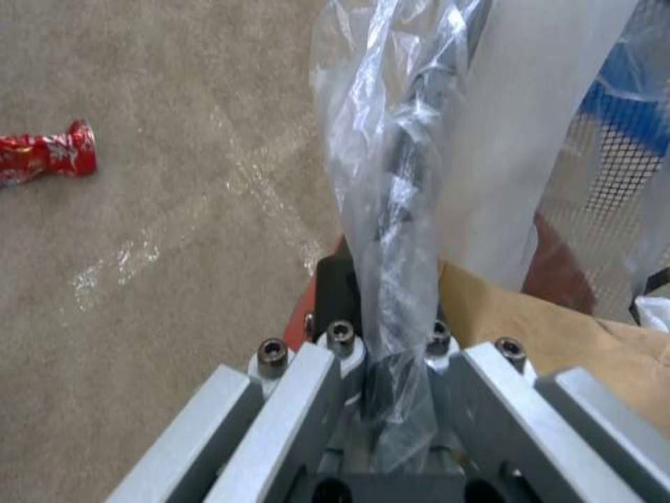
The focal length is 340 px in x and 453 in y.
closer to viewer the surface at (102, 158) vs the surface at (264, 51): surface at (102, 158)
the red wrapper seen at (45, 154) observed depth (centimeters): 45.2
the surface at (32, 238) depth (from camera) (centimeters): 43.3
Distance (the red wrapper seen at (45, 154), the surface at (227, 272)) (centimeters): 26.8
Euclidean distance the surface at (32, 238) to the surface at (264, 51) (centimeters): 44.8
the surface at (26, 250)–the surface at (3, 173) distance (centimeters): 9.0
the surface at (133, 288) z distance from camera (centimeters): 44.3
